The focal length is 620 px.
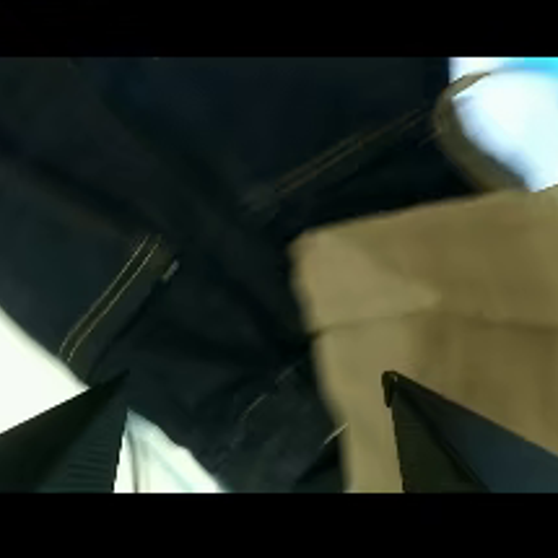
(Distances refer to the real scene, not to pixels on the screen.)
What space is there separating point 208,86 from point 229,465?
209 mm

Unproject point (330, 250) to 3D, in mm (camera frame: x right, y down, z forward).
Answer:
(29, -16, 346)

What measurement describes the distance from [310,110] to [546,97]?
14.1 centimetres

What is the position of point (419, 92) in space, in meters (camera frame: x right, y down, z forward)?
(0.082, -0.109, 0.368)

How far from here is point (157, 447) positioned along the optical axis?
35.3 centimetres

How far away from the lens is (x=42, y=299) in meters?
0.31

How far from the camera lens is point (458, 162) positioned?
1.209 feet

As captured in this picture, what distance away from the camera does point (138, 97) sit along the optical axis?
31.9 cm

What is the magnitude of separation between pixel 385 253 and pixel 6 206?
0.20 m

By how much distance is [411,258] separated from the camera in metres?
0.34

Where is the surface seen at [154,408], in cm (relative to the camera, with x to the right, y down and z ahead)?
(-6.4, 6.7, 32.0)

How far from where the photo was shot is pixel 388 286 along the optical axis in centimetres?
34.4

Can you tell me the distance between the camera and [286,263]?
0.34m

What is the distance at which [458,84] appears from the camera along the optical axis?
36.8cm

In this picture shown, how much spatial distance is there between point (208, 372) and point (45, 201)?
0.12 metres

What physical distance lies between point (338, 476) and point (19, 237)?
0.21 metres

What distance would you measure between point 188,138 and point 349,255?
0.351 ft

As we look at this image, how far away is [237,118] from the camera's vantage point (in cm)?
34.3
